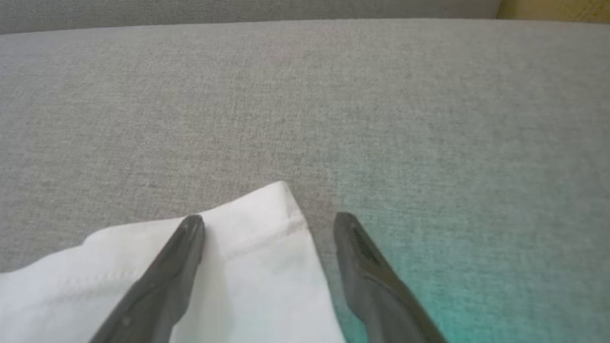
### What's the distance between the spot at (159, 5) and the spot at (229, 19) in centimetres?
6.4 centimeters

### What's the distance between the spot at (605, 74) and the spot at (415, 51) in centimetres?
7.0 centimeters

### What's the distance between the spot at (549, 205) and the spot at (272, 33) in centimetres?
12.8 centimeters

